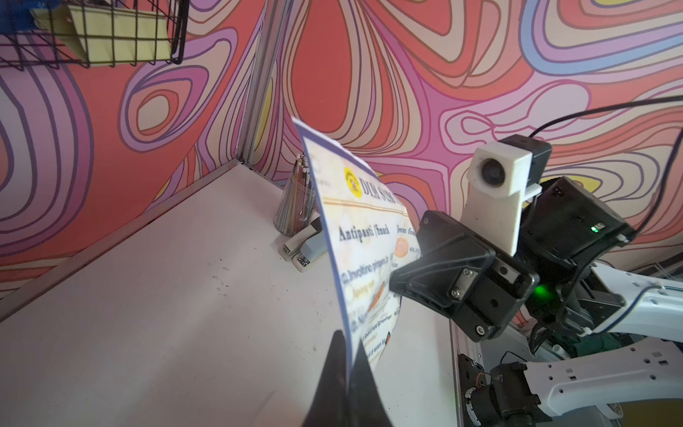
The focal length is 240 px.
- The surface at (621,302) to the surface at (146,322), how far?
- 605 mm.
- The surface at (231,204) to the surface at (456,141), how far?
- 540 mm.
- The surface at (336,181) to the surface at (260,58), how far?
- 600 mm.
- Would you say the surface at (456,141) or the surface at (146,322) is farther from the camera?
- The surface at (456,141).
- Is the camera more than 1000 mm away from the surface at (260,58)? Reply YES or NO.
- NO.
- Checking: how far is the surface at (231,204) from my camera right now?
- 567 mm.
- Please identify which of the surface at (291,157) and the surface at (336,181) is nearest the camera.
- The surface at (336,181).
